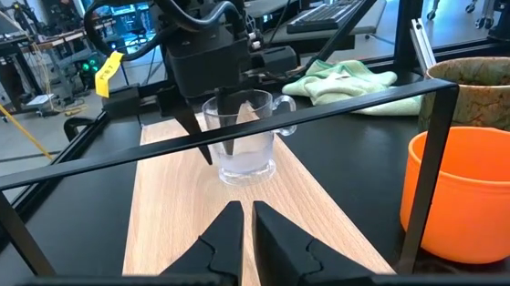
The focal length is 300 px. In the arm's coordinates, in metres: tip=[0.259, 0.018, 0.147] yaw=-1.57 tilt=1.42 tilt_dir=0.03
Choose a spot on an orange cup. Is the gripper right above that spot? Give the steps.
Orange cup: at (466, 238)
Going straight down, the gripper lands: below the image
Gap right in the image: about 0.160 m
Gap up in the image: about 0.084 m
Image right, in the arm's axes = (cos(yaw), sin(yaw)) = (cos(-1.57), sin(-1.57)) = (0.001, -1.000)
Image up, in the arm's axes = (-sin(yaw), cos(yaw)) = (1.000, 0.001)
Move = gap right * image right + gap up * image up = 0.160 * (0.001, -1.000) + 0.084 * (1.000, 0.001) = (0.084, -0.160) m
New position = tip + move = (0.259, 0.018) + (0.084, -0.160) = (0.343, -0.142) m
Length of the move = sqrt(0.084^2 + (-0.160)^2) = 0.181 m
Lined up (within 0.02 m)? 0.181 >= 0.02, so no
